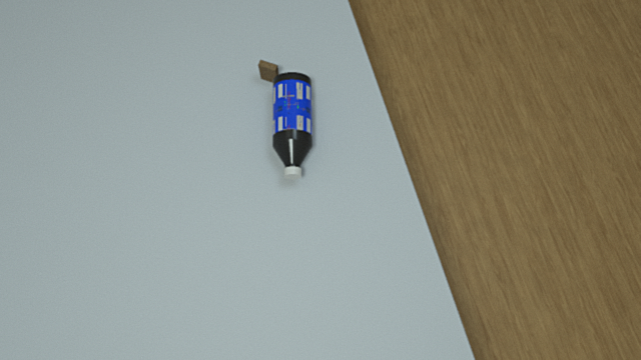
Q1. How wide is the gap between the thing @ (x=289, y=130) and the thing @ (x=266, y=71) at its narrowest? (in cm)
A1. 1.2

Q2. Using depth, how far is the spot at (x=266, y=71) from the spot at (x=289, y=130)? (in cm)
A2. 13.8

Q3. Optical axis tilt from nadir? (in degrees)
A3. 17

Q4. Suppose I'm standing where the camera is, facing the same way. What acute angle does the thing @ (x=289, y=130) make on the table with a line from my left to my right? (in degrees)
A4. 89

